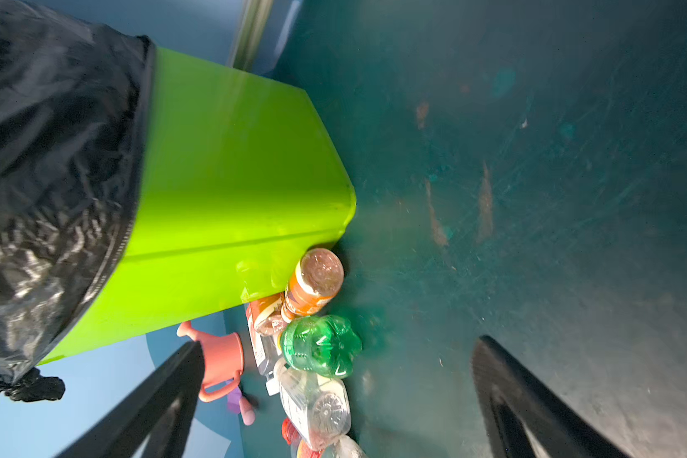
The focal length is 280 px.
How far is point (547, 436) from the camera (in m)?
0.06
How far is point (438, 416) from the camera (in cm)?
24.9
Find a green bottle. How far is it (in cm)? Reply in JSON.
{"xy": [319, 341], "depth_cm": 31.2}
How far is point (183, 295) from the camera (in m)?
0.30
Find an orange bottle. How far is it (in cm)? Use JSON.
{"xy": [316, 281], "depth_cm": 32.2}
